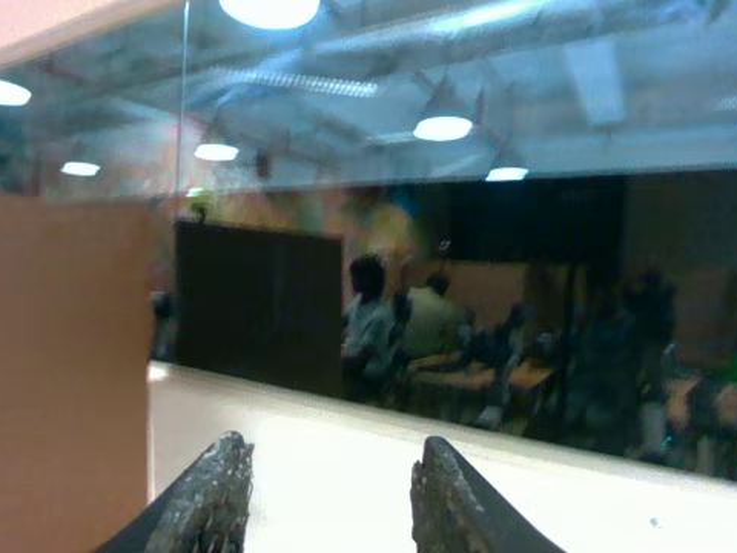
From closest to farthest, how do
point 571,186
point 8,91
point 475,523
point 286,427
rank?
point 475,523 < point 571,186 < point 286,427 < point 8,91

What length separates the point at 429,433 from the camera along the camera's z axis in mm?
868

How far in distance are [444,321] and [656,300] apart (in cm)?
34.0

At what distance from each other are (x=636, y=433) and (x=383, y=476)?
0.414 m

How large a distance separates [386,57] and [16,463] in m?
1.167

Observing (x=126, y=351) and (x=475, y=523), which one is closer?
(x=475, y=523)

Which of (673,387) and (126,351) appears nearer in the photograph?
(673,387)

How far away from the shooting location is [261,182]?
4.083ft

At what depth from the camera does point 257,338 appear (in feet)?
3.736

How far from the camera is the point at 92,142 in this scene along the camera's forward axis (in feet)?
5.448

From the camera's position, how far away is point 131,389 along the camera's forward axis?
115.3 cm

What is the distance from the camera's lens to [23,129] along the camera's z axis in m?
1.894

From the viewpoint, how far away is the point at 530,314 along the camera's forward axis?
0.862m

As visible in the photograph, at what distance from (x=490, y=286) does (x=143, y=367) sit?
841 millimetres

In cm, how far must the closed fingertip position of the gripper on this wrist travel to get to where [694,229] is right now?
80.2

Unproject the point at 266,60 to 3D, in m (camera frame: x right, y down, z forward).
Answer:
(-0.269, -0.567, 1.291)

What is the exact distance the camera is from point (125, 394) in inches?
44.88

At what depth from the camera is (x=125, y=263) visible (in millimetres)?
1136

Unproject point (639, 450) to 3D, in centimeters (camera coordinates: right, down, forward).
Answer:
(39.7, 25.6, 75.5)

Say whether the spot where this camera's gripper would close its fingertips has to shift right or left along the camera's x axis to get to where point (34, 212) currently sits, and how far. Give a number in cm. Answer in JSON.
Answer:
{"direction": "left", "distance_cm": 66.1}

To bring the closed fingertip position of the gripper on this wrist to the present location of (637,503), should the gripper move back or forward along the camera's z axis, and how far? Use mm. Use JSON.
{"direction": "forward", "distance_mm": 616}

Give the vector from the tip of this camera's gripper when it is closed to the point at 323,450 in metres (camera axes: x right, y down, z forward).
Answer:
(-0.082, 0.301, 0.862)

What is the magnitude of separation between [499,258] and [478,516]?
2.835 feet

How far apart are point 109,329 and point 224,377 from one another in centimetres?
28.4

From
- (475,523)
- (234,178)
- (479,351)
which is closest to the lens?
(475,523)

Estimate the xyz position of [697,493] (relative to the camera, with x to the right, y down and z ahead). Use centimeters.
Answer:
(43.4, 28.7, 68.2)
